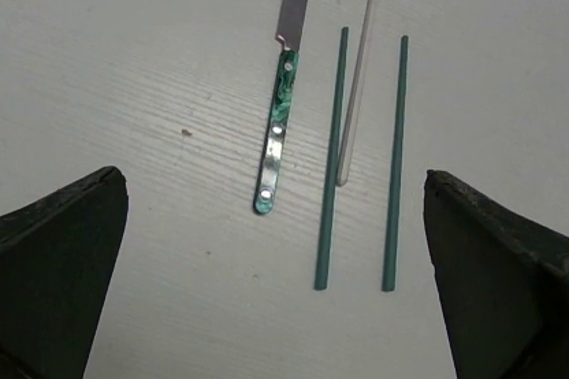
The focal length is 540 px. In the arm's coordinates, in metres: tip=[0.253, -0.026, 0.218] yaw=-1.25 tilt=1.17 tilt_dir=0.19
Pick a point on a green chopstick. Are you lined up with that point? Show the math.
Green chopstick: pixel (322, 267)
Spot straight below the gripper: (195, 229)
Gap right in the picture ≈ 0.085 m
Gap up in the picture ≈ -0.023 m
Picture right, in the arm's axes = (cos(yaw), sin(yaw)) = (cos(-1.25), sin(-1.25)) = (0.315, -0.949)
Picture up, in the arm's axes = (-sin(yaw), cos(yaw)) = (0.949, 0.315)
Move = gap right · picture right + gap up · picture up = 0.085 · (0.315, -0.949) + (-0.023) · (0.949, 0.315) = (0.005, -0.088) m
Target = tip + move = (0.253, -0.026) + (0.005, -0.088) = (0.258, -0.114) m
Length of the move = √(0.005² + (-0.088)²) = 0.088 m
Lined up (within 0.02 m)? 0.088 ≥ 0.02, so no
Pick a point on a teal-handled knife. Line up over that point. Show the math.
Teal-handled knife: pixel (294, 3)
Spot straight below the gripper: (195, 229)
Gap right in the picture ≈ 0.064 m
Gap up in the picture ≈ 0.164 m
Picture right, in the arm's axes = (cos(yaw), sin(yaw)) = (cos(-1.25), sin(-1.25)) = (0.315, -0.949)
Picture up, in the arm's axes = (-sin(yaw), cos(yaw)) = (0.949, 0.315)
Move = gap right · picture right + gap up · picture up = 0.064 · (0.315, -0.949) + 0.164 · (0.949, 0.315) = (0.176, -0.009) m
Target = tip + move = (0.253, -0.026) + (0.176, -0.009) = (0.429, -0.035) m
Length of the move = √(0.176² + (-0.009)²) = 0.176 m
Lined up to begin with (within 0.02 m)? 0.176 ≥ 0.02, so no
